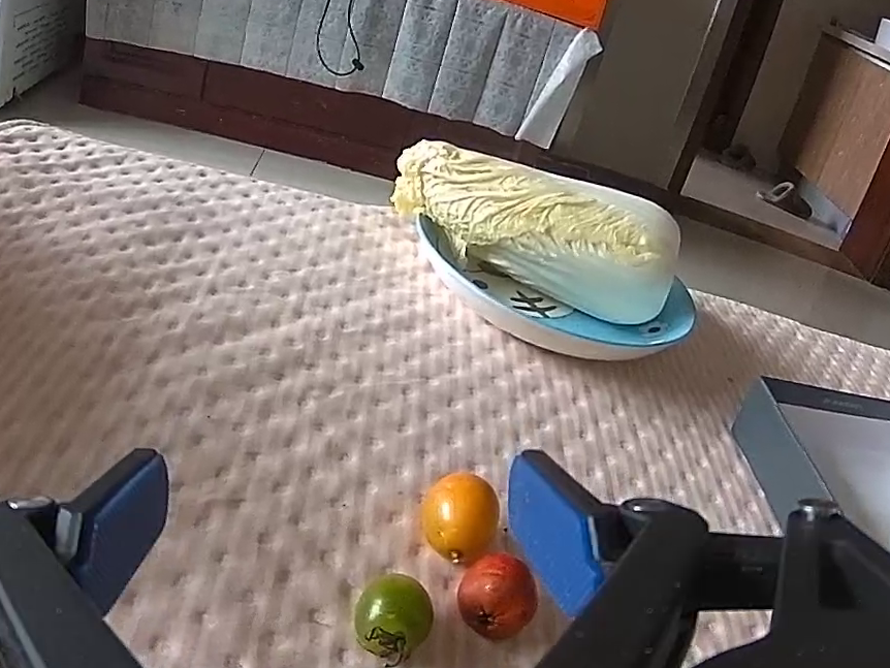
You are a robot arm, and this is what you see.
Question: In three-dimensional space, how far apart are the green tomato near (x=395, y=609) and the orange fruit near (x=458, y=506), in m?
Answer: 0.059

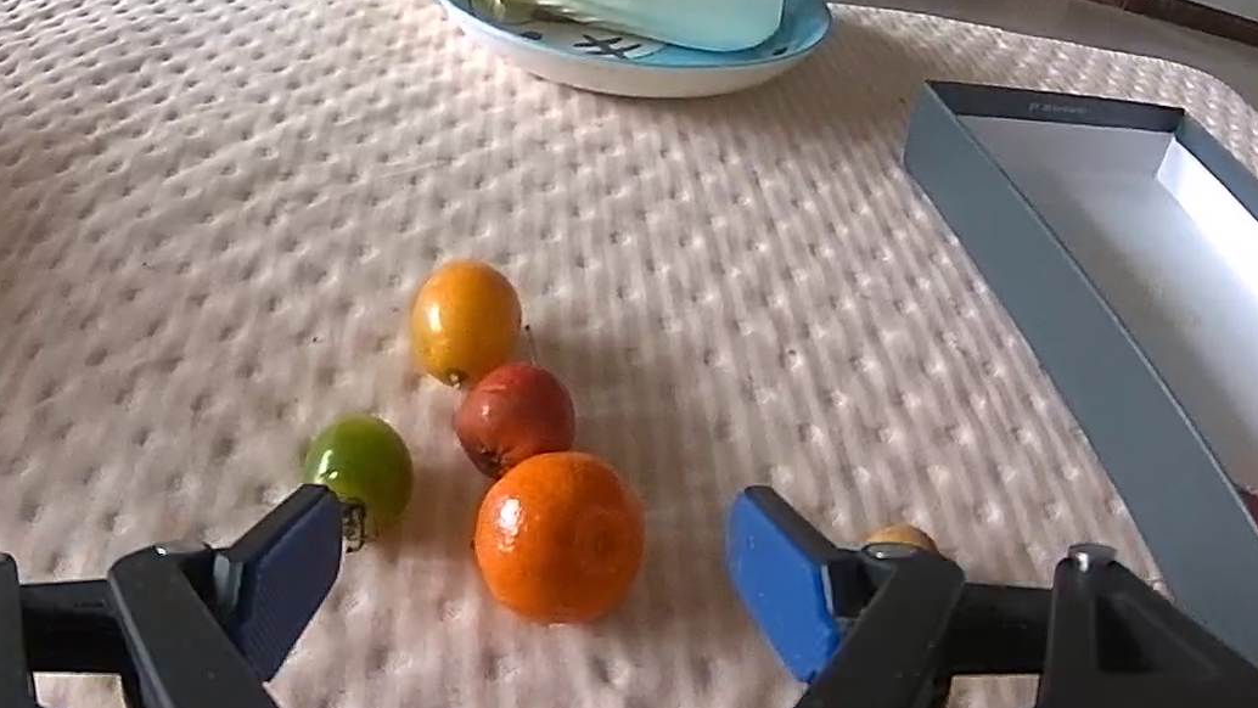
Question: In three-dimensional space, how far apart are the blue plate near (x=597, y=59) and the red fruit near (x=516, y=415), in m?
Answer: 0.195

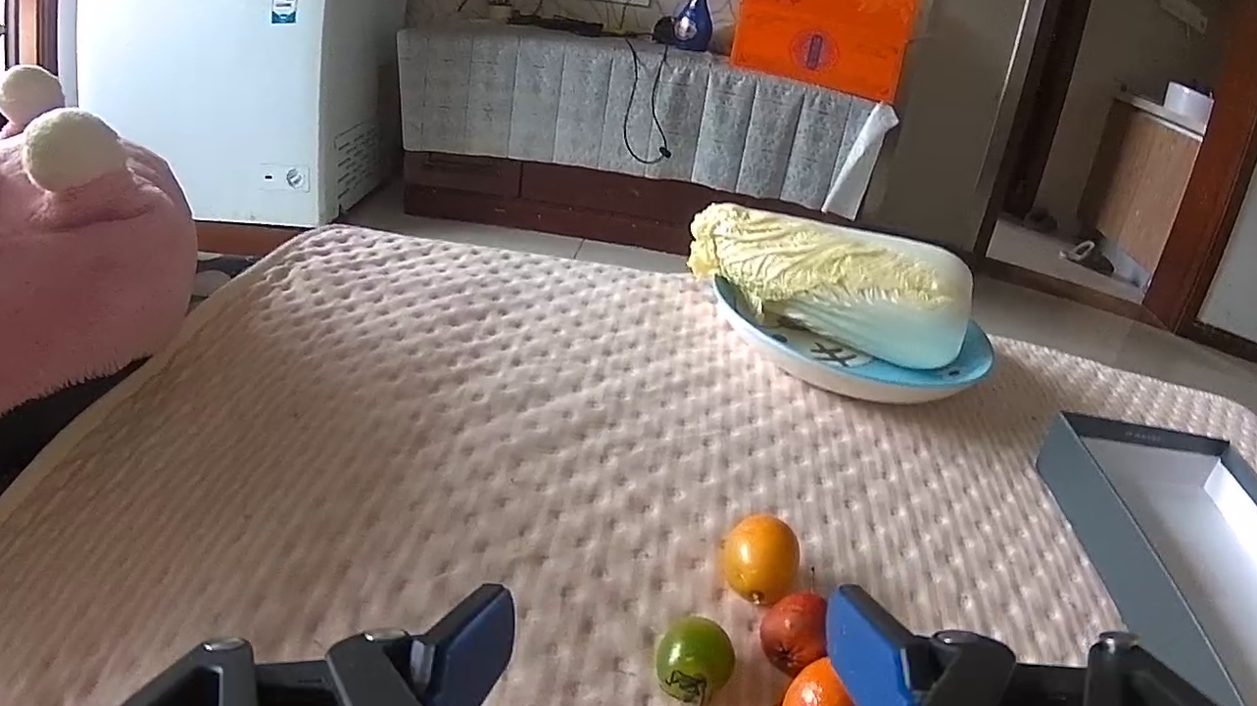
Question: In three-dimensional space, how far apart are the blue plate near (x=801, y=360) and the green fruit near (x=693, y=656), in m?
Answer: 0.226

